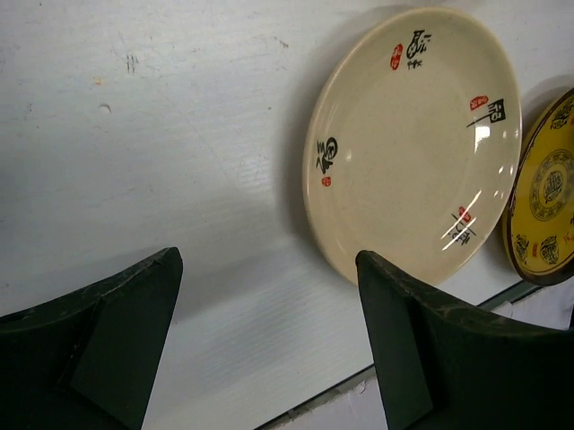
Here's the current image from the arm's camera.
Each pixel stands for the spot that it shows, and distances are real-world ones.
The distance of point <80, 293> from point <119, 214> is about 56 millimetres.
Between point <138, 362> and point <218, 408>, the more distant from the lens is point <218, 408>.
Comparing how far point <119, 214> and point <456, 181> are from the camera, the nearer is point <119, 214>.
